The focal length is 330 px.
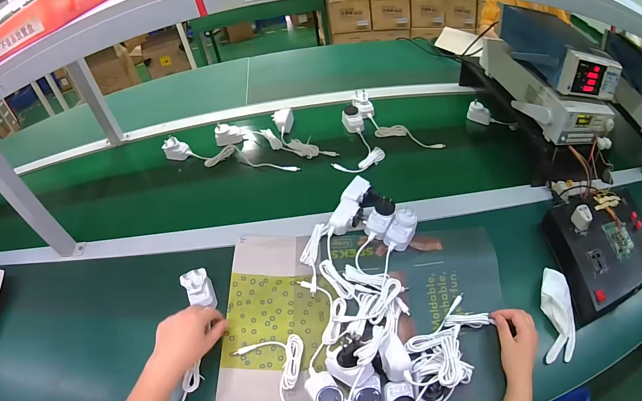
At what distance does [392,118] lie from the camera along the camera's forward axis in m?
0.892

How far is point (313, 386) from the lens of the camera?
0.416 meters

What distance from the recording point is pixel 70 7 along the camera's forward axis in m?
0.323

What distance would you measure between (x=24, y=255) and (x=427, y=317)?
98.3 centimetres

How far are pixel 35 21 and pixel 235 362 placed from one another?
0.631m

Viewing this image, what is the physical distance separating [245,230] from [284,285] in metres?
0.141

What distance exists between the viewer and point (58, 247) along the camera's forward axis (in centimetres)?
59.6

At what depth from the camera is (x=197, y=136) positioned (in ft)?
2.773

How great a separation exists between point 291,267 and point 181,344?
246 millimetres

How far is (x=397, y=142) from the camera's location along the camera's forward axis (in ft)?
2.654

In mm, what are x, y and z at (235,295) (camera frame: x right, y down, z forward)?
(-144, 165, 537)

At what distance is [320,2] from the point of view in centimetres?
236.8

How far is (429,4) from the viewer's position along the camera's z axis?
2.239 meters

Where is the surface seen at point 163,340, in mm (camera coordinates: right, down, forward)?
(-212, 198, 390)

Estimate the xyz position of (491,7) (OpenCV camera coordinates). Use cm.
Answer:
(81.2, -83.8, 113.9)

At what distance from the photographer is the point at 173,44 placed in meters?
2.550
